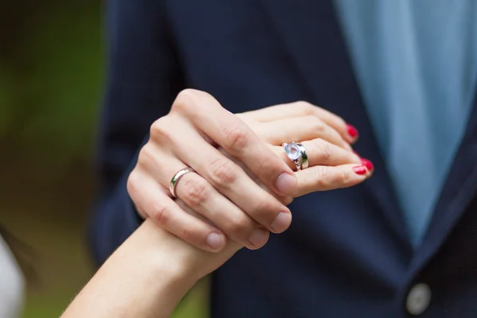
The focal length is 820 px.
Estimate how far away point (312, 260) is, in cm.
64.3
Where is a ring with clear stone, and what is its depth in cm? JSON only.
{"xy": [296, 154], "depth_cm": 54.0}
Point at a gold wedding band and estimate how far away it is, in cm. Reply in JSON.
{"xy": [178, 179], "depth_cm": 52.8}
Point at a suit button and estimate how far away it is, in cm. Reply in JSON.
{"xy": [418, 299], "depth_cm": 59.5}
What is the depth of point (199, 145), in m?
0.525
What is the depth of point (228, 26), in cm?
63.2
